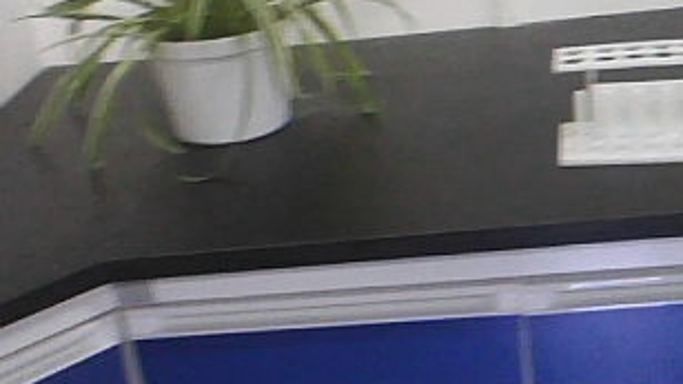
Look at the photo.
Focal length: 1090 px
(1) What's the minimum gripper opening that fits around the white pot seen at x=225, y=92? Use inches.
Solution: 5.7 in
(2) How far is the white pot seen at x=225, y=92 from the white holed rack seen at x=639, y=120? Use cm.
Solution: 45.9 cm
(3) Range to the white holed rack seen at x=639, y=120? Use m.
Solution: 1.119 m
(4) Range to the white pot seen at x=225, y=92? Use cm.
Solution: 124.5 cm
